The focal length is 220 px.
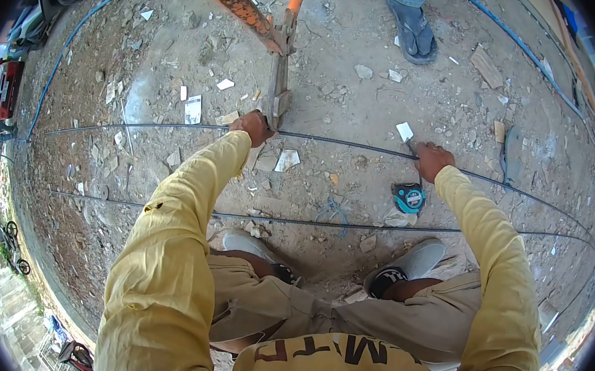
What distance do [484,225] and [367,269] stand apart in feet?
1.373

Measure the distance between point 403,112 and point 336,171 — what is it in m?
0.246

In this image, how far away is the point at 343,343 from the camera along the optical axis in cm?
20.4

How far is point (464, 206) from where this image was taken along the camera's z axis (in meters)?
0.292

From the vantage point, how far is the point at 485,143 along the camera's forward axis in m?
0.482

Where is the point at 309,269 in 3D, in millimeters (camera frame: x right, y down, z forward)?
(37, 249, 611)

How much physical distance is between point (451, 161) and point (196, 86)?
727mm

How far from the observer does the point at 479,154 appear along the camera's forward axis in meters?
0.493

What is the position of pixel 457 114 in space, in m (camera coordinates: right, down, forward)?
(0.466, -0.208, 0.481)

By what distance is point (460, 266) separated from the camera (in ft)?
1.795

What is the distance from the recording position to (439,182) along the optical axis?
0.374 metres

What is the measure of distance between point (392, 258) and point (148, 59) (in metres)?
1.089

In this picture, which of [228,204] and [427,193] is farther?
[228,204]

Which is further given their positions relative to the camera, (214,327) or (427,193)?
(427,193)

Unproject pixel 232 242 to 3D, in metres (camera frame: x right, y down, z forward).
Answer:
(-0.184, 0.162, 0.581)

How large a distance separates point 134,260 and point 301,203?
0.463 m

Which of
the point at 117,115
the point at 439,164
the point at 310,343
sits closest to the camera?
the point at 310,343

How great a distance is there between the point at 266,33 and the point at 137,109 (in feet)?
2.029

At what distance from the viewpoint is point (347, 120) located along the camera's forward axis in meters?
0.534

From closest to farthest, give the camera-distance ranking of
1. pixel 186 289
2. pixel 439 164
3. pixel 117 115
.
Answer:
1. pixel 186 289
2. pixel 439 164
3. pixel 117 115

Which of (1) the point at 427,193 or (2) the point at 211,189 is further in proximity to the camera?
(1) the point at 427,193

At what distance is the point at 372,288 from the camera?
0.520 m

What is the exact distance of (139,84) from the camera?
0.580m
